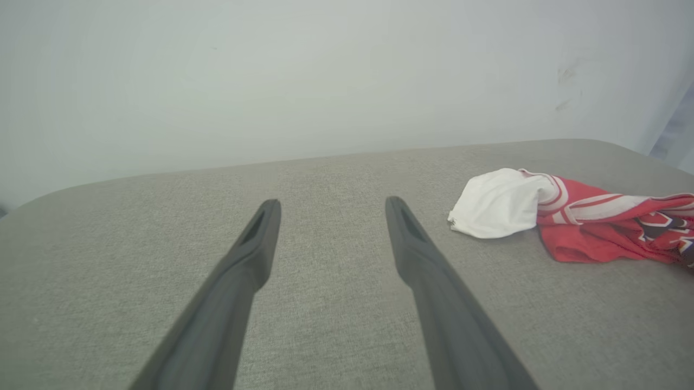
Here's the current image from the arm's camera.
In this image, the depth of the spot at pixel (175, 68) is roughly 0.489 meters.
The spot at pixel (221, 281) is at a depth of 0.069 meters.
Seen from the camera, the garment at pixel (597, 227) lies at a depth of 0.254 meters.
Relative to the camera, the spot at pixel (586, 61) sits at a depth of 0.663 meters.
The estimated distance from the garment at pixel (597, 227) to the spot at pixel (586, 61) is 0.671 meters.
